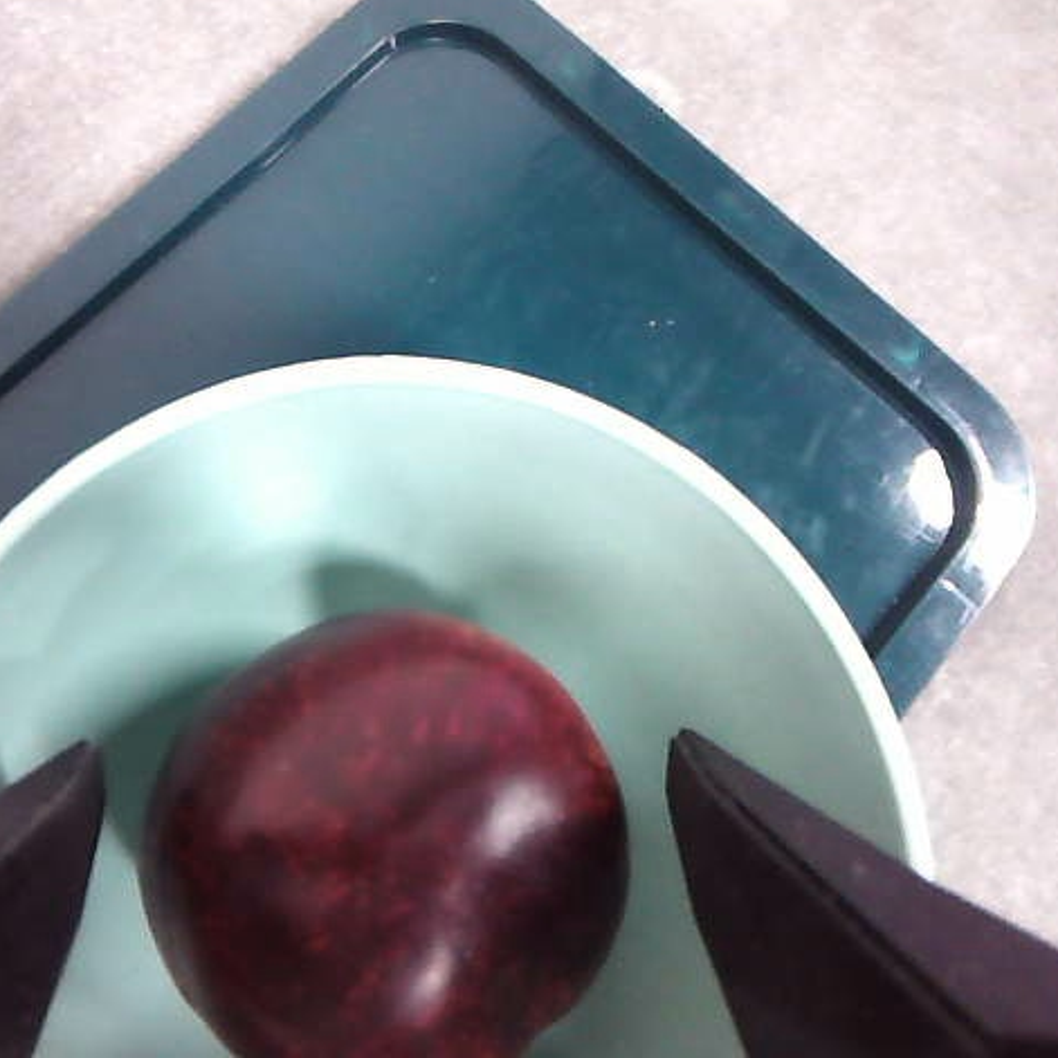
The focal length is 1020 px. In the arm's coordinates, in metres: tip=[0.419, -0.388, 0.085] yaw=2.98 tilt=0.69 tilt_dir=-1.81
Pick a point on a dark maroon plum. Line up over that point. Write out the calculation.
Dark maroon plum: pixel (385, 854)
Spot straight below the gripper: (398, 765)
Offset right in the picture ≈ -0.002 m
Offset up in the picture ≈ -0.010 m
Picture right, in the arm's axes = (cos(yaw), sin(yaw)) = (cos(2.98), sin(2.98)) = (-0.987, 0.161)
Picture up, in the arm's axes = (-sin(yaw), cos(yaw)) = (-0.161, -0.987)
Move = offset right × picture right + offset up × picture up = -0.002 × (-0.987, 0.161) + (-0.010) × (-0.161, -0.987) = (0.004, 0.010) m
New position = tip + move = (0.419, -0.388) + (0.004, 0.010) = (0.423, -0.378) m
Length of the move = √(0.004² + 0.010²) = 0.011 m
Lined up already (within 0.02 m)? 0.011 < 0.02, so yes
